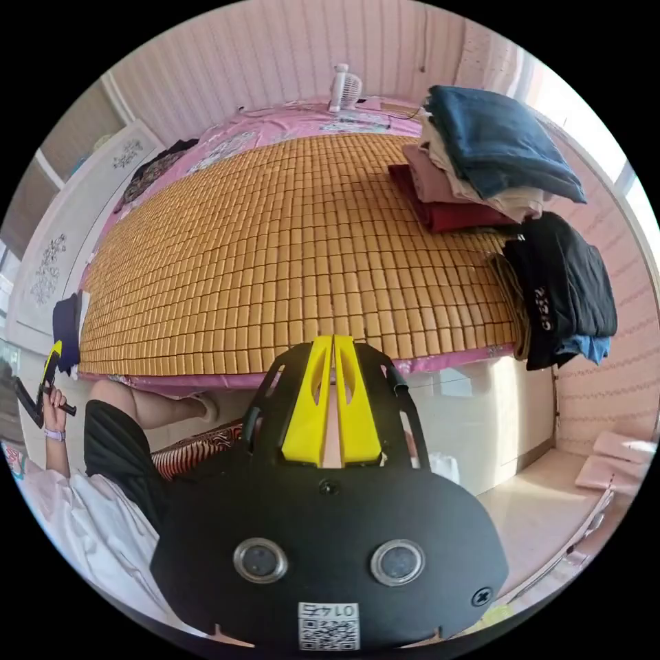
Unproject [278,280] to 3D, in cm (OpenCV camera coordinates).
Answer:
(-8.2, -9.0, 29.3)

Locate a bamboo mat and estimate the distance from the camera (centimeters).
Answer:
(289,247), 30.6 centimeters

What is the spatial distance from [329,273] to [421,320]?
6.08 inches

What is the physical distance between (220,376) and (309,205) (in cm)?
35.0

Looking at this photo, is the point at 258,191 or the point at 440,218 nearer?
the point at 440,218

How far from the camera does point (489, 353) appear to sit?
0.25 metres

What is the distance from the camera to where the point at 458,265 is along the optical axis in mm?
276

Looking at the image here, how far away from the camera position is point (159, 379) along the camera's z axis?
28.4 cm

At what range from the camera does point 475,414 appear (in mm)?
693

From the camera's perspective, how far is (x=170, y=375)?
27.3 cm

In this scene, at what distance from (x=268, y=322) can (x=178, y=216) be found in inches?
18.66

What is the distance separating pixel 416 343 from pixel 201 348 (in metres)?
0.33

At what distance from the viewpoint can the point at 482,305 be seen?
255 mm

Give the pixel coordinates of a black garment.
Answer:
[564, 289]

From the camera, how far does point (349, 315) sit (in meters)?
0.27

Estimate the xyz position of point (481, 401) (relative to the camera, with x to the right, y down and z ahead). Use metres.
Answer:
(0.701, 0.294, 0.703)

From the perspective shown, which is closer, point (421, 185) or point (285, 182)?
point (421, 185)

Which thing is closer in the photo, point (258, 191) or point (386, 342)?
point (386, 342)

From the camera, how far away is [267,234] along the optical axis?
0.32m
